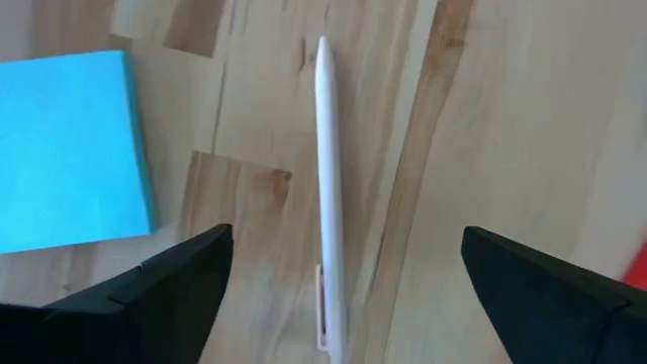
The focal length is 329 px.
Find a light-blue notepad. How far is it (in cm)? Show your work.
Location: (69, 152)
Endpoints: (58, 57), (79, 242)
Apparent span = √((79 - 58)² + (242 - 57)²) = 186 px
Real span ≈ 7.3 cm
Depth = focal length × real span / apparent span = 329 × 7.3 / 186 = 12.9 cm
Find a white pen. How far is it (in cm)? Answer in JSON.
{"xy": [328, 192], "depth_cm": 13.8}
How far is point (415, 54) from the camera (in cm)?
13.6
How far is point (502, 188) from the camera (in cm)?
14.2
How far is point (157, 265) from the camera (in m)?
0.074
